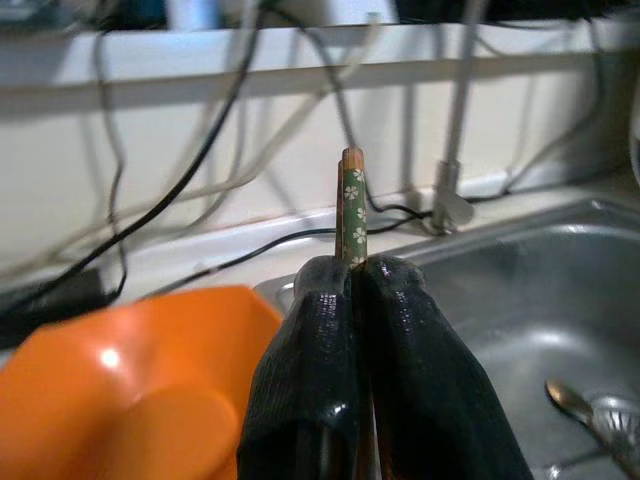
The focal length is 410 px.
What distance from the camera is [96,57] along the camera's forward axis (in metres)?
0.331

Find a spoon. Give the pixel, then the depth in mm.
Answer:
(580, 405), 514 mm

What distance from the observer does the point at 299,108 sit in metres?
0.444

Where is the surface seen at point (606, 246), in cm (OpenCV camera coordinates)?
(37.7, 0.7, 53.3)

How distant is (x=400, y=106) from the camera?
0.499 meters

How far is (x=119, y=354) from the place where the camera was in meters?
0.308

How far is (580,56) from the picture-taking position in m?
0.579

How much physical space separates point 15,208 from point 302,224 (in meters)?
0.291

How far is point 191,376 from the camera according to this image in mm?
317

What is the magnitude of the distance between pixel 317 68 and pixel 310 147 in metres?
0.087

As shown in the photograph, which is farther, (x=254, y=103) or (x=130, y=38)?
(x=254, y=103)

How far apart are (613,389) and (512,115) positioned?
398 mm

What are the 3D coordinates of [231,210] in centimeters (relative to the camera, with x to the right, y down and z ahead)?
(-10.7, -3.6, 46.8)

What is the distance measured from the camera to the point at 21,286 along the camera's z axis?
0.384 m

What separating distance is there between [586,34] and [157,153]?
1.850 feet

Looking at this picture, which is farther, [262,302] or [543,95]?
[543,95]

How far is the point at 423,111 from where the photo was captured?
515 mm

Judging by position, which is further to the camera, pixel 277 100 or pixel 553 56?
pixel 553 56
